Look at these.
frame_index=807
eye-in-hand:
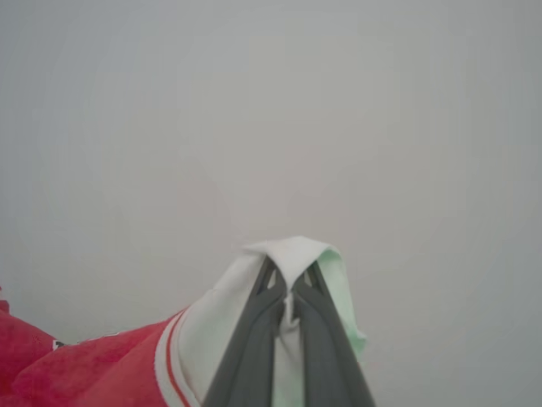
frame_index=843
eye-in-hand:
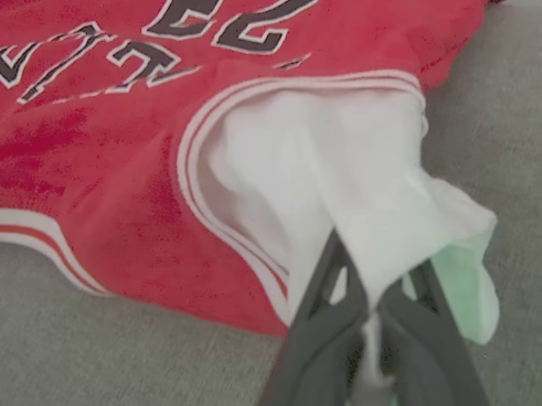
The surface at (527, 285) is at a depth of 8 inches.
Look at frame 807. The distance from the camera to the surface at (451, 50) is 12 inches.
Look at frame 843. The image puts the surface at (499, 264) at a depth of 8 inches.
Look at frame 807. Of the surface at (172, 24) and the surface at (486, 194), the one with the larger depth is the surface at (172, 24).
